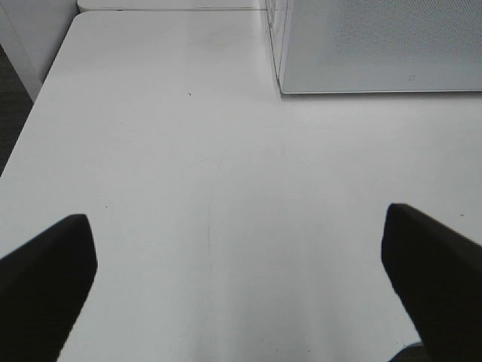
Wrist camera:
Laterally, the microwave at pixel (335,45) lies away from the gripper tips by 12.6 cm to the right.
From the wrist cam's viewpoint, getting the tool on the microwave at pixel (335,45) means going up.
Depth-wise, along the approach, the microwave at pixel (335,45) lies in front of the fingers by 38.7 cm.
